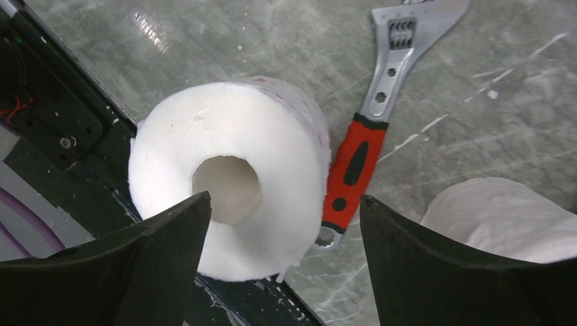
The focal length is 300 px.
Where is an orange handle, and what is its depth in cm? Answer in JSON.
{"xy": [353, 166], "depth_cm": 24.8}
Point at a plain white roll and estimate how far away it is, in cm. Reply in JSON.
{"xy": [231, 140], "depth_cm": 14.7}
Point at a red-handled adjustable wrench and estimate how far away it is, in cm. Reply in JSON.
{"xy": [411, 24], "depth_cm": 21.4}
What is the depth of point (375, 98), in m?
0.238
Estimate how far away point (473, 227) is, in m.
0.204
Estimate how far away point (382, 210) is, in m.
0.115
